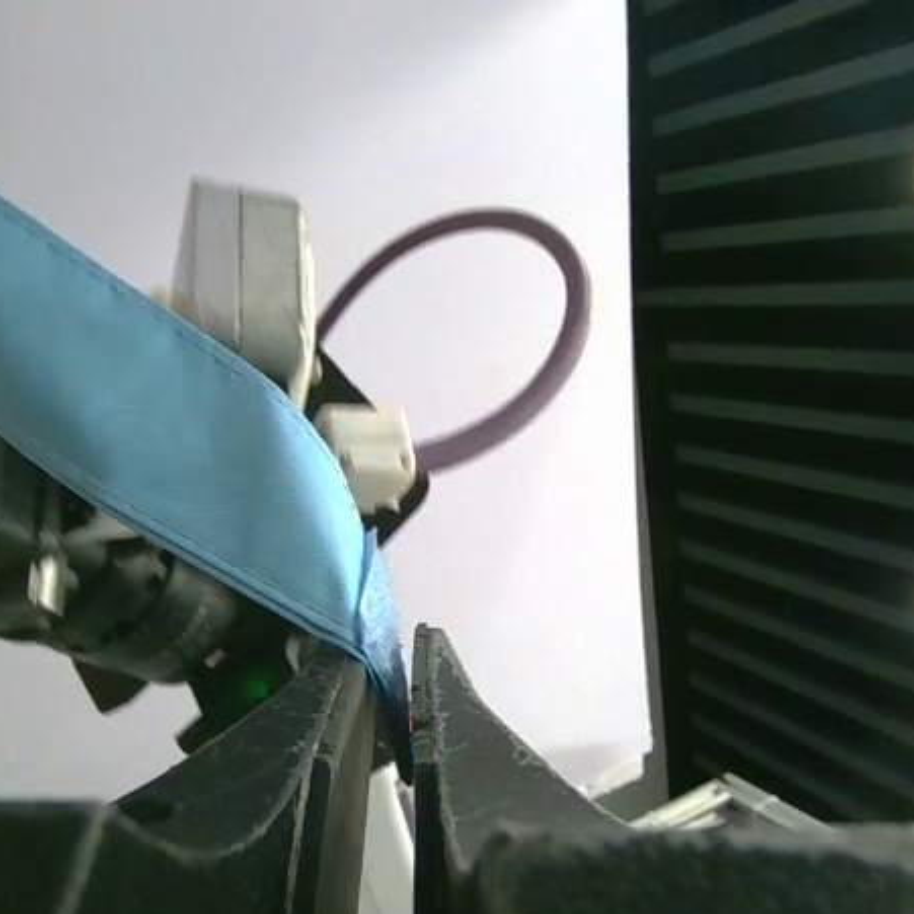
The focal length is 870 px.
1. The distance from the gripper fingertips to the blue fabric at x=100, y=384 is what in cm?
6.2 cm.
